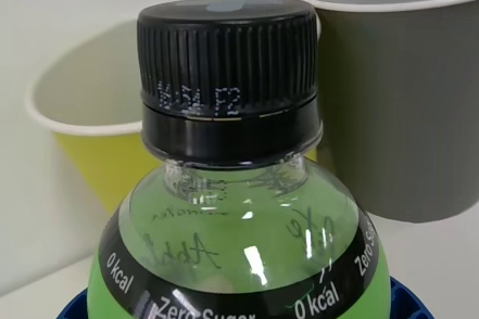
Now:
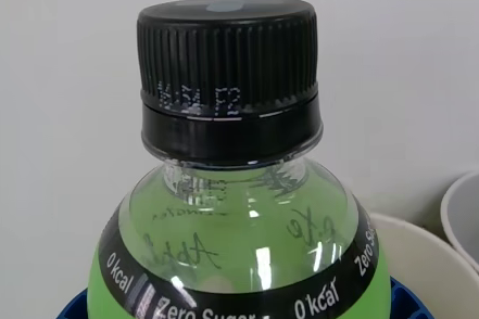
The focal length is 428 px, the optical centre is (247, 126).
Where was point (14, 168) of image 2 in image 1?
out of view
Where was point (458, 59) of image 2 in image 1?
out of view
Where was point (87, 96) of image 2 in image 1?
out of view
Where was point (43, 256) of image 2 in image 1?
out of view
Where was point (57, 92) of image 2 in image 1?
out of view
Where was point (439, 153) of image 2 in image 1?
out of view
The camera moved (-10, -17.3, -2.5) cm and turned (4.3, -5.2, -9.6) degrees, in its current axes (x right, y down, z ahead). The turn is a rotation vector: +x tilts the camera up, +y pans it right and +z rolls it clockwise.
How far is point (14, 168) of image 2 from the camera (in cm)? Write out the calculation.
Match in image 1: out of view, so can't triangulate
Depth by eye: about 33.9 cm
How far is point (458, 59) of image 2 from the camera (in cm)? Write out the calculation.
Match in image 1: out of view, so can't triangulate
Depth by eye: about 39.4 cm
